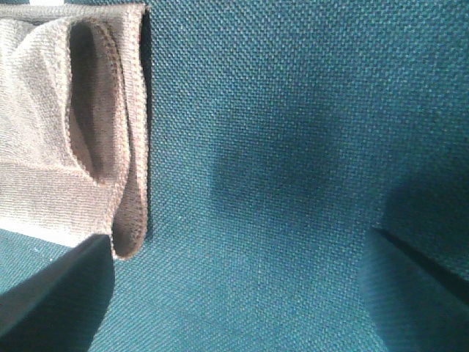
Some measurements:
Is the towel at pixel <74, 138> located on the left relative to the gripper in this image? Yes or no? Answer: yes
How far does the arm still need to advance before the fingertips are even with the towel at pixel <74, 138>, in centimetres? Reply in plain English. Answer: The approach-axis offset between the TCP and the towel at pixel <74, 138> is 4.4 centimetres.
